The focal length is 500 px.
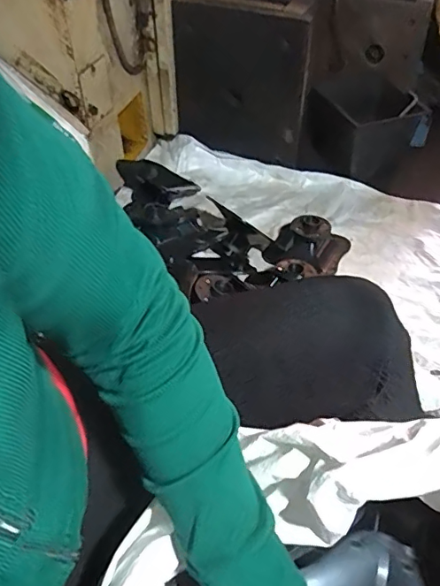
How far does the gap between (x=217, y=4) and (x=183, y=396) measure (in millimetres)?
1199

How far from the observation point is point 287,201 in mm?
1409

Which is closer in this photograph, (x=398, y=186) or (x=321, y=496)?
(x=321, y=496)

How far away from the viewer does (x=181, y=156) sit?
1.519 m

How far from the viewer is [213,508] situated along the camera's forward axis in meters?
0.347

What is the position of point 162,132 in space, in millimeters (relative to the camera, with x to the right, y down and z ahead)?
(-165, -467, 1488)

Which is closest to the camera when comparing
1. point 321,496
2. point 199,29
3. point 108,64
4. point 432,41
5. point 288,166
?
point 321,496

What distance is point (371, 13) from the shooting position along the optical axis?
1.552 meters

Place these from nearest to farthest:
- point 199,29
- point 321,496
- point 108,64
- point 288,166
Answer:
point 321,496
point 108,64
point 199,29
point 288,166

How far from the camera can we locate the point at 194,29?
130.9 centimetres

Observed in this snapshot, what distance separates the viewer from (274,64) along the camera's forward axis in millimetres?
1295

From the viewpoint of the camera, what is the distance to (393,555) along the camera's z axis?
0.458m

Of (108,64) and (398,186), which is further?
(398,186)

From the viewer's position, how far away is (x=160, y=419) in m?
0.349

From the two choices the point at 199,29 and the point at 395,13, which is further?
the point at 395,13

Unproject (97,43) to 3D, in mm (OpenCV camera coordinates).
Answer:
(-267, -550, 1143)

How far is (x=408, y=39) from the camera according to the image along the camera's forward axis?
152.9cm

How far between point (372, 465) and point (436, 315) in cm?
85.0

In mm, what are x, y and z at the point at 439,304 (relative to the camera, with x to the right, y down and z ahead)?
(504, 27, 1120)

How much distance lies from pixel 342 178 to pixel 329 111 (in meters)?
0.188

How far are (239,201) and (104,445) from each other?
105.9 centimetres

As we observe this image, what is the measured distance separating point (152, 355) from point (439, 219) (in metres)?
1.199

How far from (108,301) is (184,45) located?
121.7 cm
